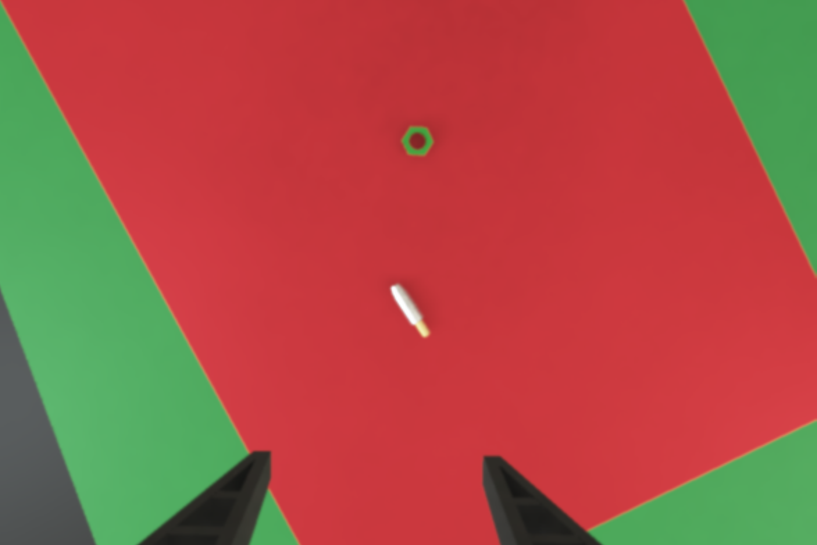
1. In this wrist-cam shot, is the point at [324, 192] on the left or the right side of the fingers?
Left
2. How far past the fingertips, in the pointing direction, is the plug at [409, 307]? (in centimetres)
25.7 cm
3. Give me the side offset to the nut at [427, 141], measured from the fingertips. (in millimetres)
Right 28 mm
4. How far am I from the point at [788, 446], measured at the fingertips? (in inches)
15.1 in
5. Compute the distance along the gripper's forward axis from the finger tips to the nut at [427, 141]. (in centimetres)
25.9 cm
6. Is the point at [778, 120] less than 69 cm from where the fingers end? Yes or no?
Yes
